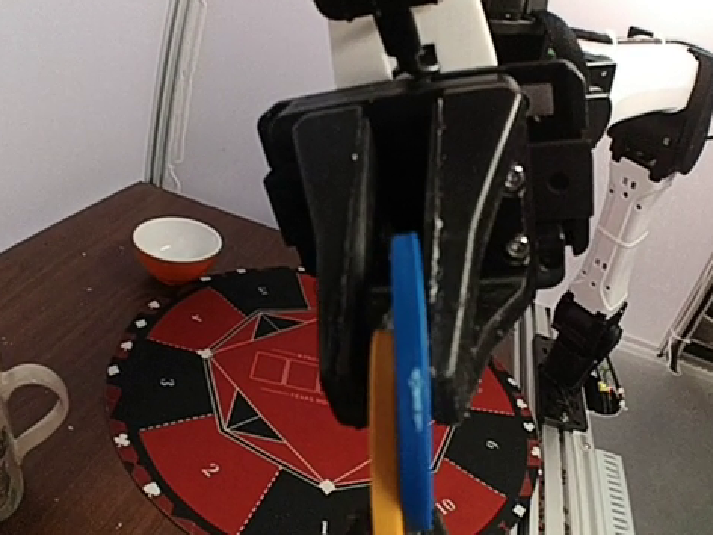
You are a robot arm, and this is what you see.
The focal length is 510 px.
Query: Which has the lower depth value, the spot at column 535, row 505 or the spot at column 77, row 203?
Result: The spot at column 535, row 505
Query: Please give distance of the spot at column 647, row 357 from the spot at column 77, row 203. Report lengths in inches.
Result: 38.8 inches
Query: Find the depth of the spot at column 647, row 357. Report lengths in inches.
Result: 30.3 inches
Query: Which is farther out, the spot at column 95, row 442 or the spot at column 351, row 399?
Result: The spot at column 95, row 442
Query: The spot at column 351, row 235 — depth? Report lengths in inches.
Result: 4.0 inches
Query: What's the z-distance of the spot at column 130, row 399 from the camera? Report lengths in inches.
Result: 17.8 inches
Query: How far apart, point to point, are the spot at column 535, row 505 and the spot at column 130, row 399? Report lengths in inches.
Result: 16.3 inches
